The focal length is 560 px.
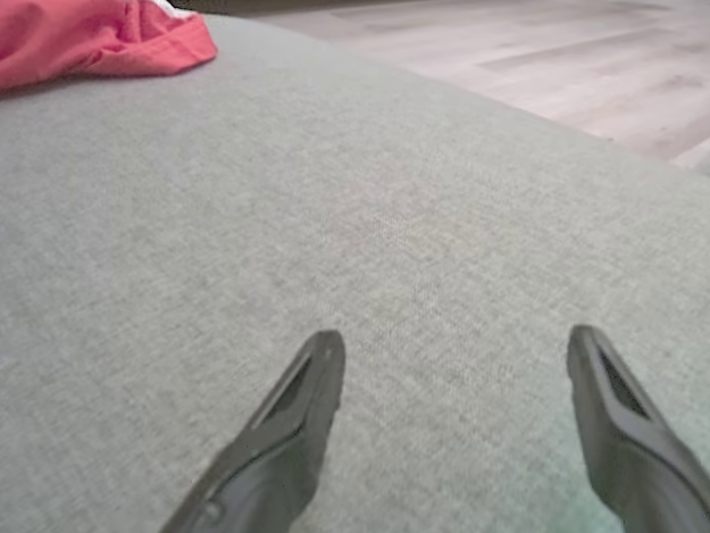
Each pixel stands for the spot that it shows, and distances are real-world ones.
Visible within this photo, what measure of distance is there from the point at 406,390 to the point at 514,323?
3.6cm

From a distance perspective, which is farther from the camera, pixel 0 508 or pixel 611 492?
pixel 0 508

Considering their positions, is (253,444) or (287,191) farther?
(287,191)

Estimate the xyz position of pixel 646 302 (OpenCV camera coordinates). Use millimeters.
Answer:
(80, 10, 143)

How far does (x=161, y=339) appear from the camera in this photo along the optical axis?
13.8cm

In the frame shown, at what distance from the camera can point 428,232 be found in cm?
17.4

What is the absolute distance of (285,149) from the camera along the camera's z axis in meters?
0.229

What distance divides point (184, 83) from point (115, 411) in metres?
0.219

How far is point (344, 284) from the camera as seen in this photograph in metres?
0.152

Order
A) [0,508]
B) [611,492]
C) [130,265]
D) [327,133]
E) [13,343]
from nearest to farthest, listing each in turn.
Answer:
1. [611,492]
2. [0,508]
3. [13,343]
4. [130,265]
5. [327,133]

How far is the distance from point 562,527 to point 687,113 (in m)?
1.646

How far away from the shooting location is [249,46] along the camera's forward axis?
37.7 centimetres

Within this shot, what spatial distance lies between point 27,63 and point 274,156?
0.439ft

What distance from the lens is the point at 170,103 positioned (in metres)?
0.273

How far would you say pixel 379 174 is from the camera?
211 mm

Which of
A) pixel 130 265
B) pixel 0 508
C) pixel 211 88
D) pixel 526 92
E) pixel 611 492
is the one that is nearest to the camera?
pixel 611 492

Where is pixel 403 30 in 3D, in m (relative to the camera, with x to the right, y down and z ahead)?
(0.177, -0.834, 2.024)

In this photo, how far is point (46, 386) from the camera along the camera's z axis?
0.129 m

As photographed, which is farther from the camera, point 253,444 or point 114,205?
point 114,205

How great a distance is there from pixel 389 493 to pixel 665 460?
5.1 centimetres

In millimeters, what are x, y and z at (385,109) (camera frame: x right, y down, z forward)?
(16, -76, 279)

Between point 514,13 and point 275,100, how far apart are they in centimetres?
239.9

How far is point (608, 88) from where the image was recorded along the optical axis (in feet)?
5.124
